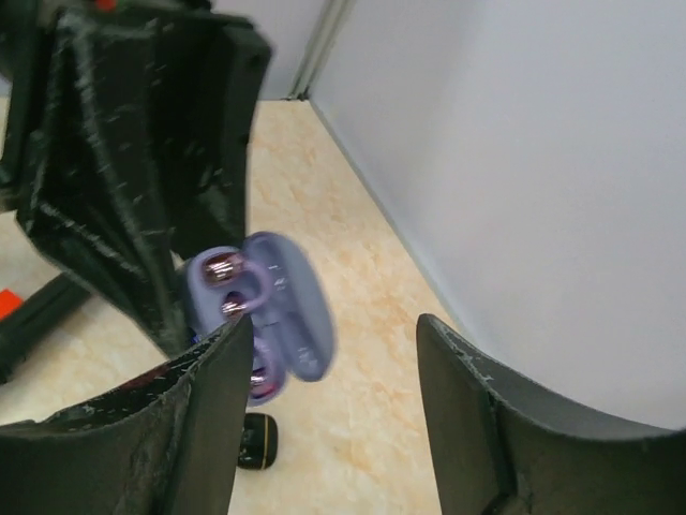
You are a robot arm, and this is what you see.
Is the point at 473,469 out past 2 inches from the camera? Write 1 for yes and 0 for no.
1
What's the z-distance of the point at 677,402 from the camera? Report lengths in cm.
I'd say 49.9 centimetres.
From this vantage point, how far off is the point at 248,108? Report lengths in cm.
The point at 248,108 sits about 18.6 centimetres away.
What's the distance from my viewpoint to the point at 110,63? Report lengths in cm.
Roughly 13.4 centimetres from the viewpoint.
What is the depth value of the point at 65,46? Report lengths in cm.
About 13.4 centimetres from the camera.
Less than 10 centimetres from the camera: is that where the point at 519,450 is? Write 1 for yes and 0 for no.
1
